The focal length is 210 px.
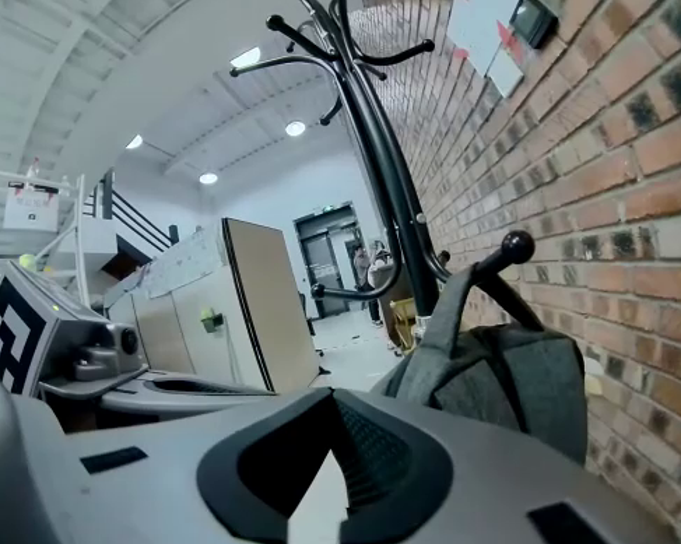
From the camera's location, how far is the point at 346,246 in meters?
5.198

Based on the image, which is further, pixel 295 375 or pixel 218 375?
pixel 295 375

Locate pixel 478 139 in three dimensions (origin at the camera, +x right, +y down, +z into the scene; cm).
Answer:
(43.1, -42.4, 54.2)

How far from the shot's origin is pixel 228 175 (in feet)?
17.478

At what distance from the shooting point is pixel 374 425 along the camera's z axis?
7.2 centimetres

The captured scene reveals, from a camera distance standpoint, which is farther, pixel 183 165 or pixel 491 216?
pixel 183 165

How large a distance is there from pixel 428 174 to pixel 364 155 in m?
1.012

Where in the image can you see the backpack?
(530, 385)

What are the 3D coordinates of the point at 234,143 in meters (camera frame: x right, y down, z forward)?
(-2.562, -3.174, 4.460)

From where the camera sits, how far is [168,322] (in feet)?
5.625

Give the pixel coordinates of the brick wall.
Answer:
(677,211)

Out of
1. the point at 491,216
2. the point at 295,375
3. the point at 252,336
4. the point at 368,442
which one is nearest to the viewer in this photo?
the point at 368,442

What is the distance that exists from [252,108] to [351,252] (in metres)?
3.971

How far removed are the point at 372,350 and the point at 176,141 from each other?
223.86 inches

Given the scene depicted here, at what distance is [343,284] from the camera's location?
5.237 m

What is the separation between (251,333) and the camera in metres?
1.526

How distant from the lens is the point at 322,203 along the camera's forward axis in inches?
200.13

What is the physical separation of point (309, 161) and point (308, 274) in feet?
9.537

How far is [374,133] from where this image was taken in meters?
0.240
